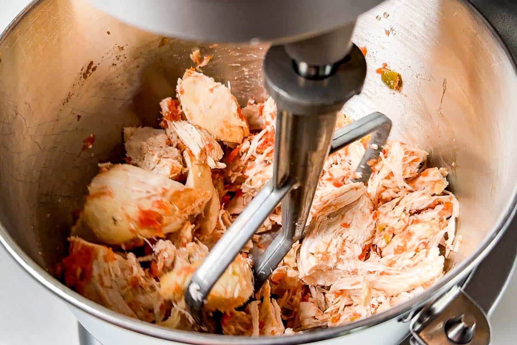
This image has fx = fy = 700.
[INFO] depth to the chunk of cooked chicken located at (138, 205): 0.346m
